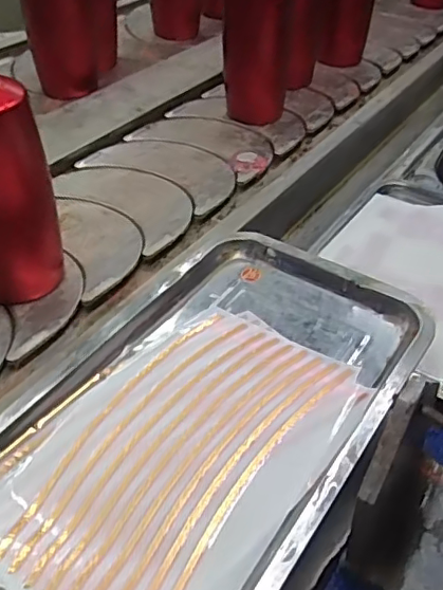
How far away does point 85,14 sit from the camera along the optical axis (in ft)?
2.721

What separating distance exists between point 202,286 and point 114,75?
53.3cm

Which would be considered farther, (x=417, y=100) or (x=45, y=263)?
(x=417, y=100)

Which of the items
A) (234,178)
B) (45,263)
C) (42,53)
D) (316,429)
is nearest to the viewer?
(316,429)

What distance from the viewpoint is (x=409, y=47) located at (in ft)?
3.204

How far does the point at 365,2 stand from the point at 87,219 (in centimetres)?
56.6

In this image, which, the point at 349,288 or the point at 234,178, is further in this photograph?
the point at 234,178

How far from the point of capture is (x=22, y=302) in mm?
526

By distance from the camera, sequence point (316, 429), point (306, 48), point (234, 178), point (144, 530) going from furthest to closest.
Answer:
point (306, 48), point (234, 178), point (316, 429), point (144, 530)

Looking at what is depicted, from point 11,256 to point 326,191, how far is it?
39.1cm

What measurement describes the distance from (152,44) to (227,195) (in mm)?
454

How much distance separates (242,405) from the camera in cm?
41.3

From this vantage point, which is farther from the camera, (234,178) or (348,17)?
(348,17)

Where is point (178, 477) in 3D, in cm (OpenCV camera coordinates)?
(-2.5, 10.9, 37.6)

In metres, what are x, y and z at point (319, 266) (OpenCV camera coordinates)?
(0.082, -0.023, 0.499)

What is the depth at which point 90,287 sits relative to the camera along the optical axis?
540 mm

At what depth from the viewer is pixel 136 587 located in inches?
12.88

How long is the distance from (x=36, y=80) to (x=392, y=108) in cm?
49.4

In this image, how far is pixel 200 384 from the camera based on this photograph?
0.431 m

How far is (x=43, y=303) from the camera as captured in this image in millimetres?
526

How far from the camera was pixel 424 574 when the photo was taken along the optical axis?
1.205 feet

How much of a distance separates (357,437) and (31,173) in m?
0.324

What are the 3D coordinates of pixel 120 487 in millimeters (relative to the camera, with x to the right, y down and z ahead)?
(-59, 113, 372)
